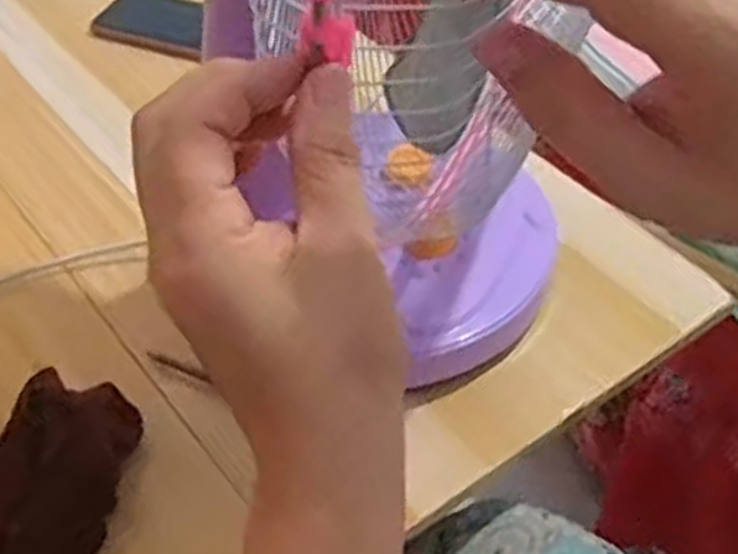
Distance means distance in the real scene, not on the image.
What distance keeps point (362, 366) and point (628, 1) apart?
11.8 cm

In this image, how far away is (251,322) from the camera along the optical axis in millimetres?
269

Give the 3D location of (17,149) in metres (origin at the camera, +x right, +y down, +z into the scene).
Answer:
(-0.278, -0.101, 0.760)

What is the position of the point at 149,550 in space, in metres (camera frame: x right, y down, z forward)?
(-0.118, 0.146, 0.526)

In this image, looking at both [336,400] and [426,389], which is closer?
[336,400]

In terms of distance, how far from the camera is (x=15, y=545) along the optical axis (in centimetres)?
50.3

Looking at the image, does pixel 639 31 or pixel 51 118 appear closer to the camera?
pixel 639 31

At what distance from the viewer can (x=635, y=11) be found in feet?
0.746

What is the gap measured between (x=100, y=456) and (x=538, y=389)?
0.871 feet

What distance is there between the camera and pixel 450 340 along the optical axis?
0.594 meters

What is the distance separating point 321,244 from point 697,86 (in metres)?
0.105

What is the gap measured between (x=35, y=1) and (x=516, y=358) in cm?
59.3

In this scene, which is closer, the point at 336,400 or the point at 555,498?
the point at 336,400

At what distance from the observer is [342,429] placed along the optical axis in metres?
0.277

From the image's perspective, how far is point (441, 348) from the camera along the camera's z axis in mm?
591

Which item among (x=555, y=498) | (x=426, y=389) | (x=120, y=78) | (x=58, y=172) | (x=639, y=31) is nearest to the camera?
(x=639, y=31)

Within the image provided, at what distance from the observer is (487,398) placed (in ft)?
2.022

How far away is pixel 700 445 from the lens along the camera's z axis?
91.4 centimetres

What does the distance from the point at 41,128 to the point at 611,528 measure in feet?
2.251

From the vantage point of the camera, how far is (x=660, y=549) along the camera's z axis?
3.290ft

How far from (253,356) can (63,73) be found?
640 millimetres

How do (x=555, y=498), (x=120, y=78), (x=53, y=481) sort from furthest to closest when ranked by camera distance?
1. (x=555, y=498)
2. (x=120, y=78)
3. (x=53, y=481)

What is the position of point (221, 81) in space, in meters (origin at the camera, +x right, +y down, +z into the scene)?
(-0.042, -0.056, 0.277)
